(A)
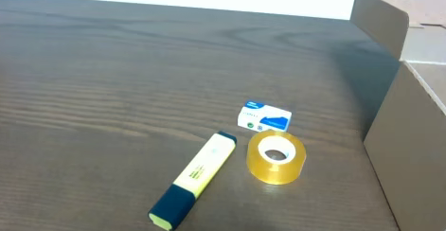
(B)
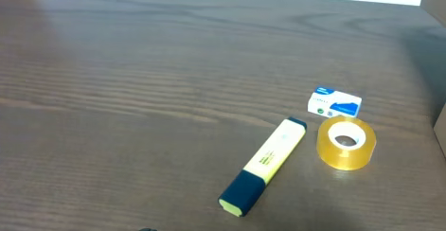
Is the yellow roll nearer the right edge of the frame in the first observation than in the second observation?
No.
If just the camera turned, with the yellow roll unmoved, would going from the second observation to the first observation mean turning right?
Yes.
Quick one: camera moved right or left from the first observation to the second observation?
Left.
